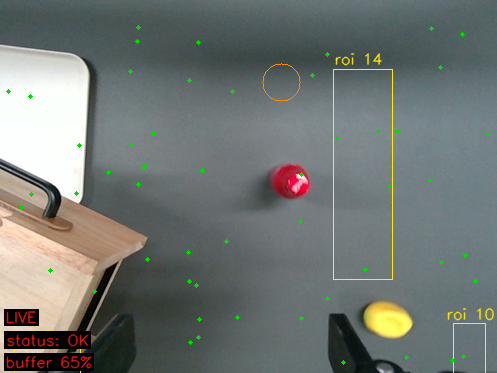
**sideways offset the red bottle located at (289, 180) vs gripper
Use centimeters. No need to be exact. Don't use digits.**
right six centimetres

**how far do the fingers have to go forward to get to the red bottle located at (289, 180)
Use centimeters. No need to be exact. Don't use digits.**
twenty-seven centimetres

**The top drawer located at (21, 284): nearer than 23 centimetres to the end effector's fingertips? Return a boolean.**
false

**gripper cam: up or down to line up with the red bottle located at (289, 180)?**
up

